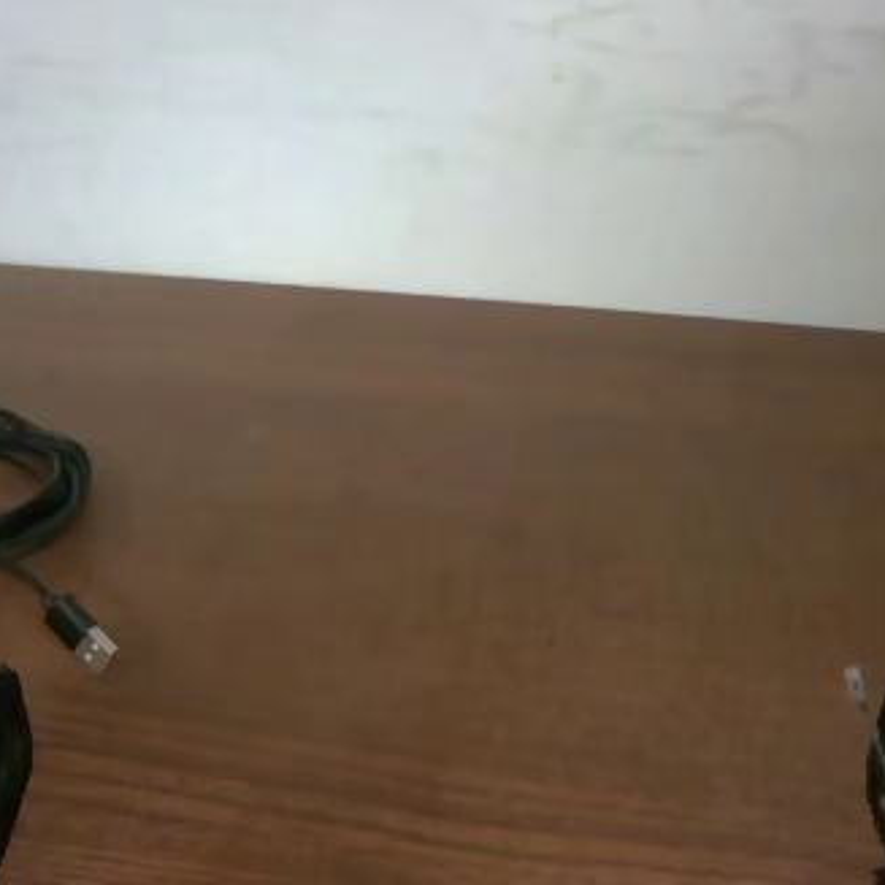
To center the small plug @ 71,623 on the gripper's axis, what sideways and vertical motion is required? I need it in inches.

Left: 5.7in / down: 5.6in

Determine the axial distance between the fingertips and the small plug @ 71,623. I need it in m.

Roughly 0.189m

